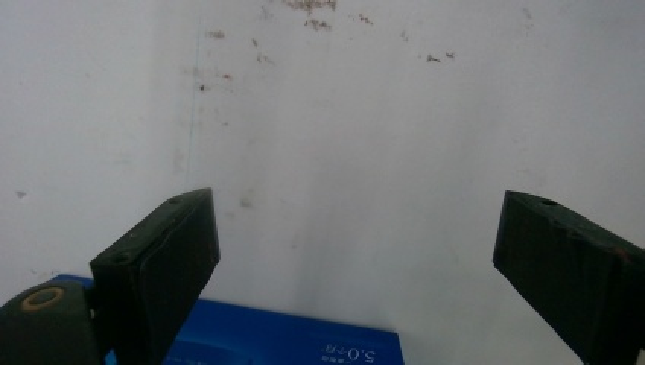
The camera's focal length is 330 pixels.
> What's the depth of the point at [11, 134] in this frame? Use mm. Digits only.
214
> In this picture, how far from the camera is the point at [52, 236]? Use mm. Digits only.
230
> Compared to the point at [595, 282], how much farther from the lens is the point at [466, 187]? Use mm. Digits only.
145
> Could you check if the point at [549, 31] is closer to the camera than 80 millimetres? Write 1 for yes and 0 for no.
0
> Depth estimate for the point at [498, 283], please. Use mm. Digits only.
220
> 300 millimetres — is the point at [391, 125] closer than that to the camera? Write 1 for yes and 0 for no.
1
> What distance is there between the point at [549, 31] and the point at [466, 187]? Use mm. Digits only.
98
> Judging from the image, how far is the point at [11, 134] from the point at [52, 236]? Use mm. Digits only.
72
